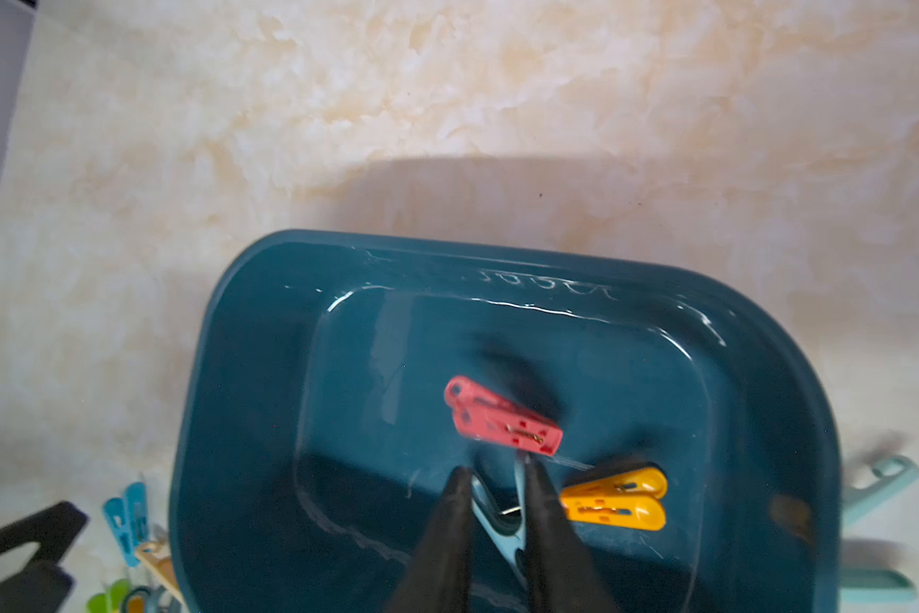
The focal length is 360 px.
Input: What is the maximum extent of the red clothespin at <490, 419> in centimeters?
Output: 6.0 cm
Input: Please tell me the depth of the red clothespin at <490, 419> as seen from the camera. Give it in centimeters.
Output: 16.9 cm
